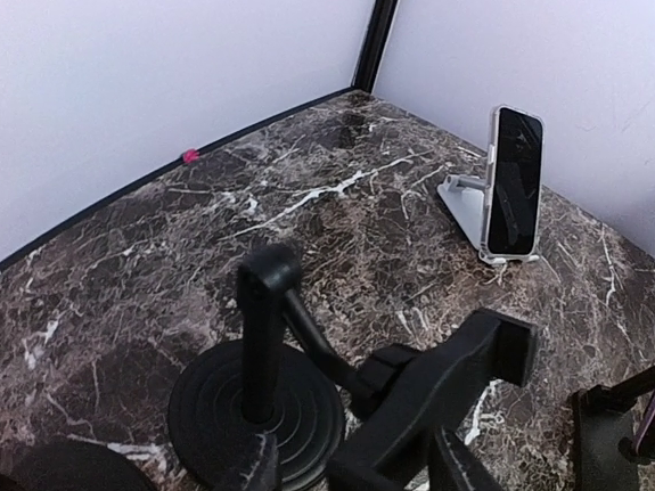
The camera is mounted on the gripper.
1. Which of the gripper's sides, left or right, faces away from the dark-screened phone located at (513, 183) from the wrist camera's view?
left
2. If this photo were printed and then turned round through a half circle, which side would the dark-screened phone located at (513, 183) be on, left or right?
left
